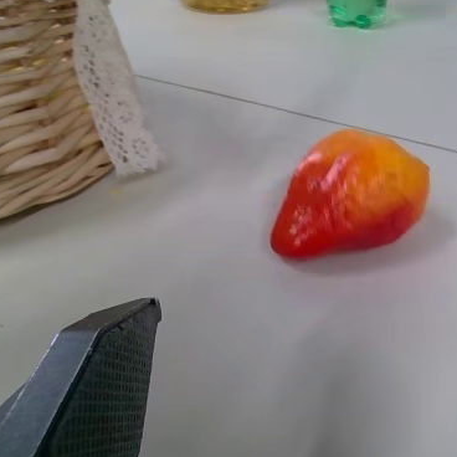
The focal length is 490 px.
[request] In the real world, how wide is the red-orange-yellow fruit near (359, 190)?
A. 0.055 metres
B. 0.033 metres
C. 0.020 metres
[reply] A.
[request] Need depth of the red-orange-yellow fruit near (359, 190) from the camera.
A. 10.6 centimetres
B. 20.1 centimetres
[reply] B.
